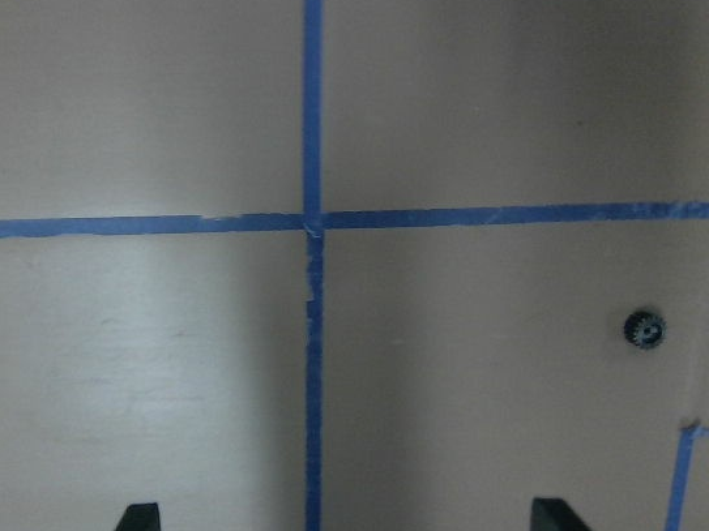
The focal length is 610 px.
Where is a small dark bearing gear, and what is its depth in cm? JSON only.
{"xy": [644, 325], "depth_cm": 36.5}
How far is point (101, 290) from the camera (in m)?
0.35
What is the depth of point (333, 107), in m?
0.33
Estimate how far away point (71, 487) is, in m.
0.38
